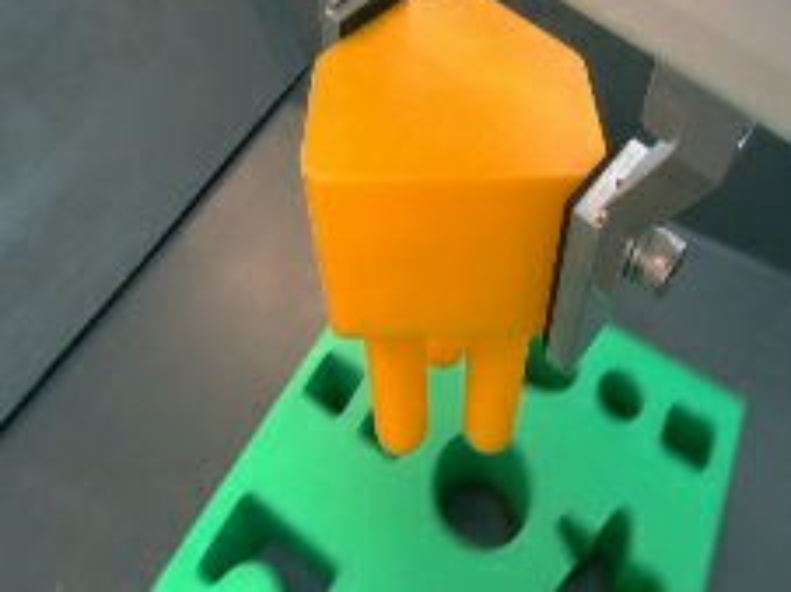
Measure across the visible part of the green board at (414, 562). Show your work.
True span ≈ 26.3 cm
Edges: (173, 562), (708, 562)
Apparent span = 708 - 173 = 535 px
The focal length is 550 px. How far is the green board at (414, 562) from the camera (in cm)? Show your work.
Depth = focal length * true span / apparent span = 550 * 26.3 / 535 = 27.0 cm
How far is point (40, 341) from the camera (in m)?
0.369
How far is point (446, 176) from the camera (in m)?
0.110
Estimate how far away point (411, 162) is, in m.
0.111
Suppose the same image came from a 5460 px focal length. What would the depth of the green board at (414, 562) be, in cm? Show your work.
Depth = focal length * true span / apparent span = 5460 * 26.3 / 535 = 268.4 cm
